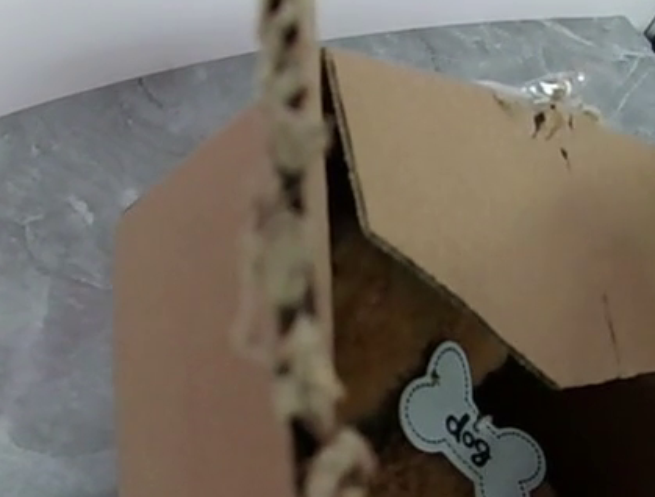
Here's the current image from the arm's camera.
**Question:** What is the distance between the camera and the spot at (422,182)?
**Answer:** 4.6 in

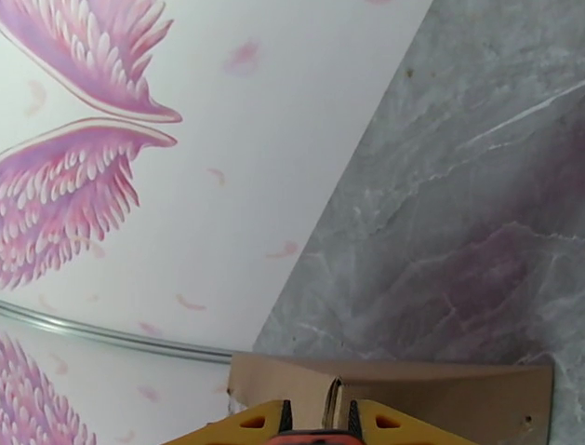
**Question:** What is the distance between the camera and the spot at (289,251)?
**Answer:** 29.0 in

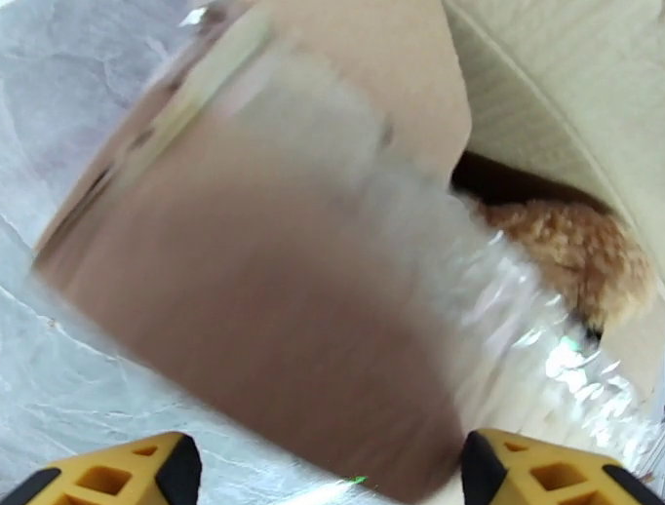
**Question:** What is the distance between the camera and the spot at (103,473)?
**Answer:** 2.6 in

